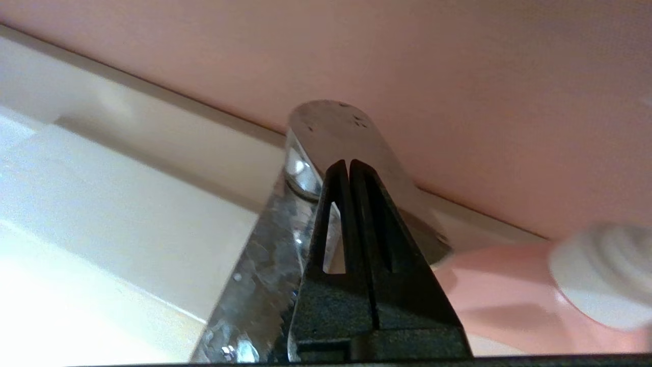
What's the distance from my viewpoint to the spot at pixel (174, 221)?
approximately 28.8 cm
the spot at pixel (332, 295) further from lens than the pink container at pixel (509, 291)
no
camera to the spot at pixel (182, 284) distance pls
approximately 25.3 cm
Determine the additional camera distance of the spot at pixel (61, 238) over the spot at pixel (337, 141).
approximately 11.7 cm
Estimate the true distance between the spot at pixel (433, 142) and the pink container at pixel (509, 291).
approximately 9.4 cm
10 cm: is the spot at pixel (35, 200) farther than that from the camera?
yes
